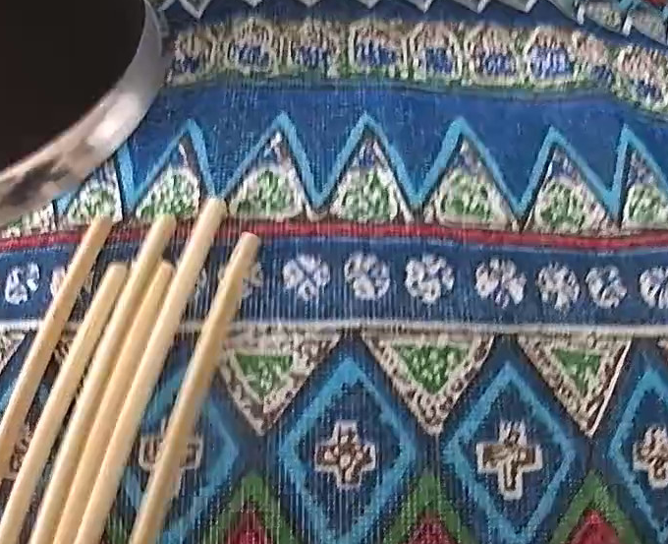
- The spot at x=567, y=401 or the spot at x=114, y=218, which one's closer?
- the spot at x=567, y=401
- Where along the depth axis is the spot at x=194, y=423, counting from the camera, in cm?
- 11.8 cm
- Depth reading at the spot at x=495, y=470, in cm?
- 11.4 cm
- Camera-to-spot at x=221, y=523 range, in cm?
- 10.8 cm
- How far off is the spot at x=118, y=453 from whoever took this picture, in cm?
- 11.4 cm
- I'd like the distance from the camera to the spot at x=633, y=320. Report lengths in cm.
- 13.1 cm
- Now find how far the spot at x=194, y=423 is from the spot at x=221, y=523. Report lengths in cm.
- 2.1 cm
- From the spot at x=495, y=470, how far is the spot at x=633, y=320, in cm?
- 5.1 cm
